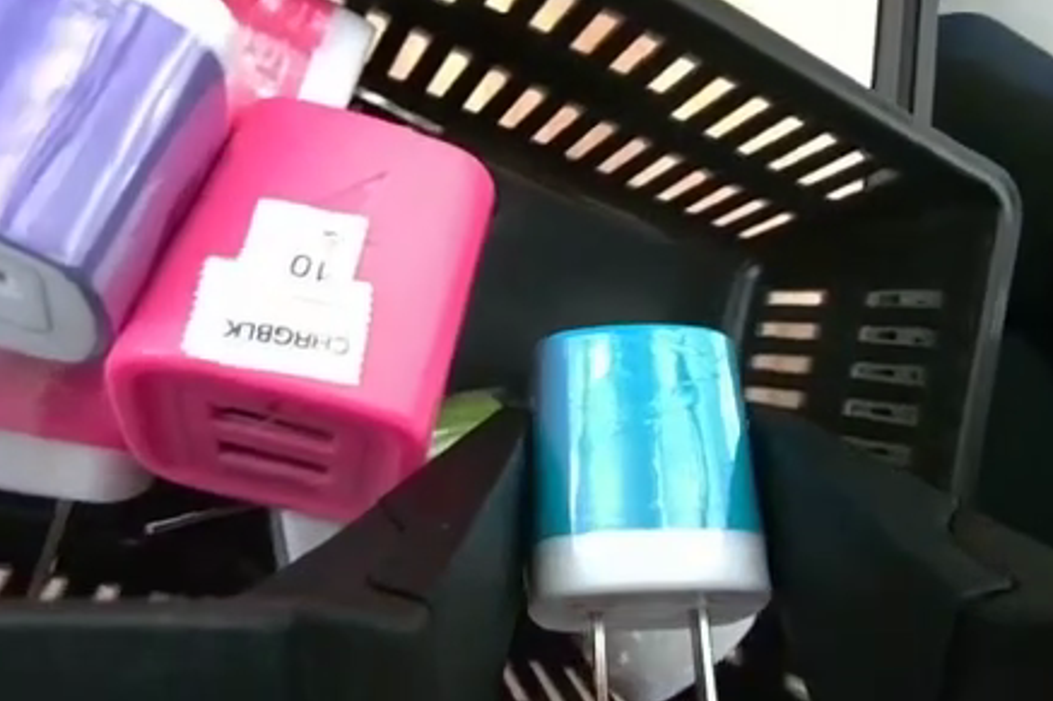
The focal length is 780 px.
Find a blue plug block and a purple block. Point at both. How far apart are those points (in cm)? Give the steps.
Blue plug block: at (639, 425), depth ~ 9.4 cm
Purple block: at (1, 109), depth ~ 6.6 cm
Difference in the image plane ~ 6.5 cm
Depth difference = 9.4 - 6.6 = 2.8 cm
Total distance = sqrt(difference in the image plane**2 + depth difference**2) = sqrt(6.5**2 + 2.8**2) = 7.1 cm
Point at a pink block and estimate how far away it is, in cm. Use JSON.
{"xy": [304, 316], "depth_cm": 7.8}
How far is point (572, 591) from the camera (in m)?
0.09
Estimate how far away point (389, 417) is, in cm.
7.9
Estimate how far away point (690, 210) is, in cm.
15.7
